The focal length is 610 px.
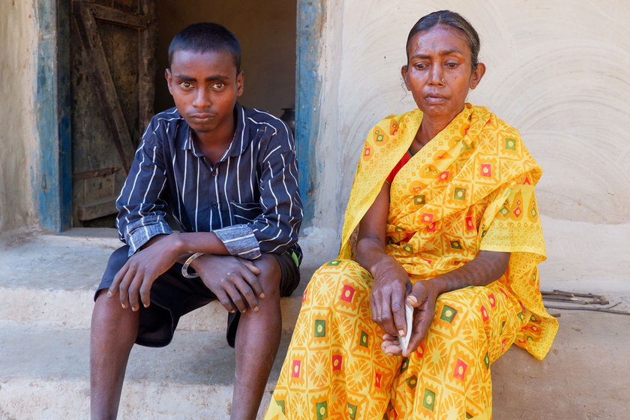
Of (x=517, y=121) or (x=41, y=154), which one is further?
(x=41, y=154)

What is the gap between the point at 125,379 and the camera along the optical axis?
2.16 m

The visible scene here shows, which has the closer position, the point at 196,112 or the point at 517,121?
the point at 196,112

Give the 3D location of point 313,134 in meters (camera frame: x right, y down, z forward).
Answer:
(-0.01, -0.37, 2.95)

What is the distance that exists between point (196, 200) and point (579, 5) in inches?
72.4

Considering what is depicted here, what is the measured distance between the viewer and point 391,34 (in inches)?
109

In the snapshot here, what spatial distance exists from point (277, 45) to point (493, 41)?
3987 mm

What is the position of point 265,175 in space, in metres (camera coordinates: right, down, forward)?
(-0.17, -0.12, 2.08)

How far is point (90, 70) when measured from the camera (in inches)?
147

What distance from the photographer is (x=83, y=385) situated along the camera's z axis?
215cm

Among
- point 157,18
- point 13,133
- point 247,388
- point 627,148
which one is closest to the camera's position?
point 247,388

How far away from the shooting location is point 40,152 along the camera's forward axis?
3.29 metres

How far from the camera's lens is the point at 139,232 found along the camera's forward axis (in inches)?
77.2

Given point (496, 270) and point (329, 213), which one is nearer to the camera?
point (496, 270)

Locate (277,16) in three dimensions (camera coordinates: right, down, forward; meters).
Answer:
(-0.39, -2.02, 6.37)

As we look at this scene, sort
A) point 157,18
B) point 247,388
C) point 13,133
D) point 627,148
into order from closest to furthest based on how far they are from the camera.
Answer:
point 247,388
point 627,148
point 13,133
point 157,18

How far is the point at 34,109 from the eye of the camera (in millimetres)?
3260

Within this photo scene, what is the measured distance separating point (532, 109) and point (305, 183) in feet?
3.59

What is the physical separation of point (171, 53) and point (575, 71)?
1.73m

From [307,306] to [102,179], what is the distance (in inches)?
107

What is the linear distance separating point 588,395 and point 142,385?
158 cm

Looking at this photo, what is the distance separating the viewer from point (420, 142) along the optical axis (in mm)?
2082

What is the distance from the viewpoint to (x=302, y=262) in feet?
9.52
